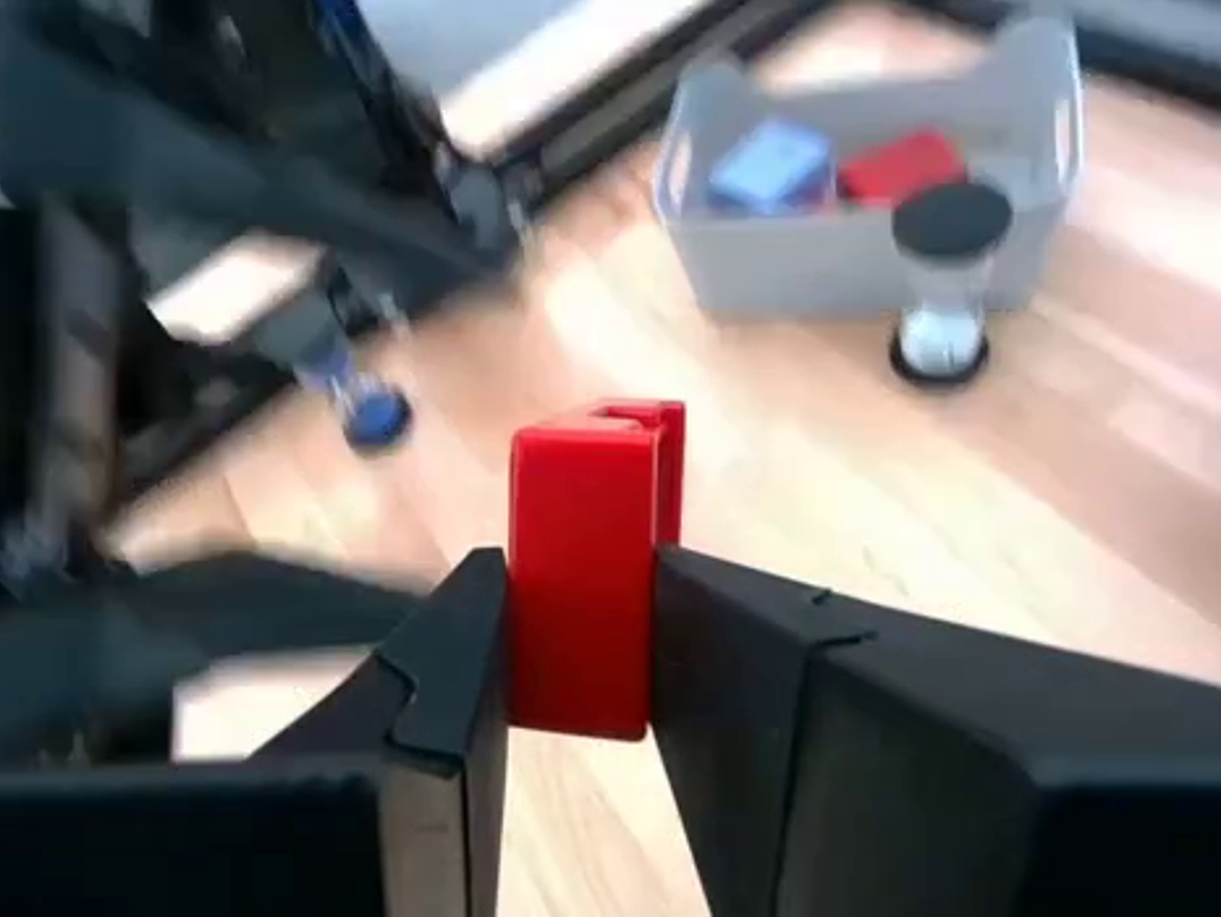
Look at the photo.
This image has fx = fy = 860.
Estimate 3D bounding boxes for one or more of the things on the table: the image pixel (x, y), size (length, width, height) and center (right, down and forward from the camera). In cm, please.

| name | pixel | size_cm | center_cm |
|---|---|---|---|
| hourglass | [947, 237] | [4.6, 3.6, 9.9] | [15.5, -7.5, 42.1] |

